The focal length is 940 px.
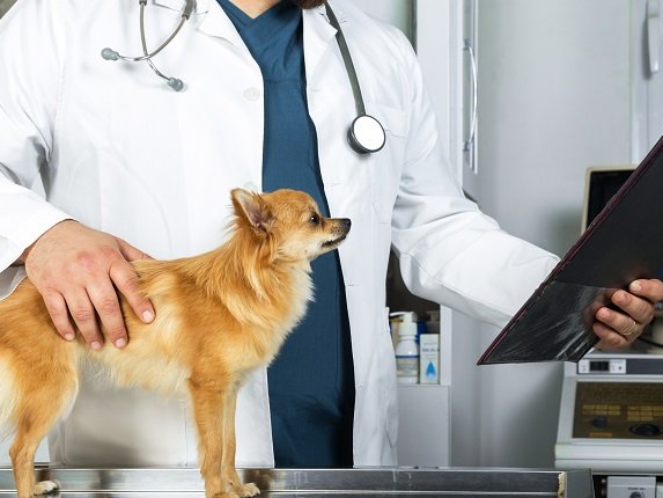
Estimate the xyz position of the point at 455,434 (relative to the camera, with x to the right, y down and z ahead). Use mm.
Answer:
(281, 421, 2118)

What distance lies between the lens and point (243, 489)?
0.89 meters

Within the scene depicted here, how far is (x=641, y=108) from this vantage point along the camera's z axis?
2.48m

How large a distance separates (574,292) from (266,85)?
505 mm

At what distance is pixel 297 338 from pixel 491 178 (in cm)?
148

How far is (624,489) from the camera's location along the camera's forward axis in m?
1.62

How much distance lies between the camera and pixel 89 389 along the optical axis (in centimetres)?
108

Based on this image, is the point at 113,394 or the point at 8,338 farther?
the point at 113,394

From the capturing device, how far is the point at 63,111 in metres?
1.14

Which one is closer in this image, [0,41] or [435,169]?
[0,41]

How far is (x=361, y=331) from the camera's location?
1268 mm

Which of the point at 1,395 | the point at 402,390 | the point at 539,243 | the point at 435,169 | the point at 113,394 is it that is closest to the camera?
the point at 1,395

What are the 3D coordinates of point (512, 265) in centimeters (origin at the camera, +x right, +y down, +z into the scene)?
(24, 2, 123)

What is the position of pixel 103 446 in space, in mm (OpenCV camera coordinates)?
(-266, 230, 1099)

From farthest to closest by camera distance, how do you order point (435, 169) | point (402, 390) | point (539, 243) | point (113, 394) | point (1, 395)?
1. point (539, 243)
2. point (402, 390)
3. point (435, 169)
4. point (113, 394)
5. point (1, 395)

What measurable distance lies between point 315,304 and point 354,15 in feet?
1.55

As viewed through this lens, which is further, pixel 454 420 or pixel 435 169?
pixel 454 420

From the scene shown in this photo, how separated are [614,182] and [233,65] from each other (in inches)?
47.6

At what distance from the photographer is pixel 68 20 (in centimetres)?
115

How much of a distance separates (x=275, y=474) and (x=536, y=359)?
30cm

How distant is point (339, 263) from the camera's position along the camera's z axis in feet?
4.04

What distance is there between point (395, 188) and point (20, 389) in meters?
0.63

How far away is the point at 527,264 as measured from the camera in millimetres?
1211
